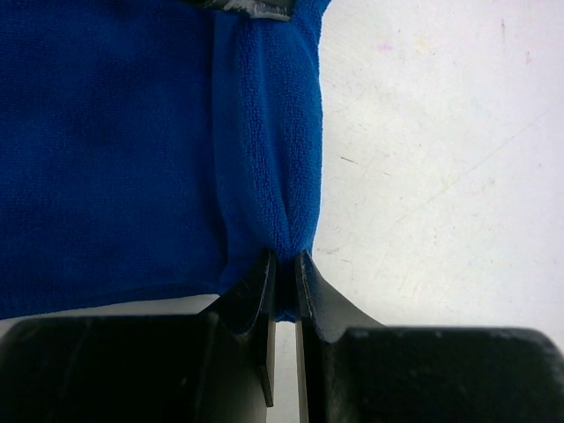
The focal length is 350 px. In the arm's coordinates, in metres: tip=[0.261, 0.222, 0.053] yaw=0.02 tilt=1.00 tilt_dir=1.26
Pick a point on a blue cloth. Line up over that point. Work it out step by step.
Blue cloth: pixel (161, 119)
Going straight down, the gripper lands at: (250, 253)
Offset right in the picture: about -0.048 m
Offset up in the picture: about 0.064 m
Picture right, in the arm's axes = (cos(yaw), sin(yaw)) = (cos(0.02), sin(0.02)) = (1.000, 0.020)
Picture up, in the arm's axes = (-sin(yaw), cos(yaw)) = (-0.020, 1.000)
Move = offset right * picture right + offset up * picture up = -0.048 * (1.000, 0.020) + 0.064 * (-0.020, 1.000) = (-0.049, 0.063) m
Target = tip + move = (0.261, 0.222) + (-0.049, 0.063) = (0.212, 0.285) m
Distance to move = sqrt((-0.049)^2 + 0.063^2) = 0.080 m
Lined up to begin with (within 0.02 m)? 0.080 >= 0.02, so no
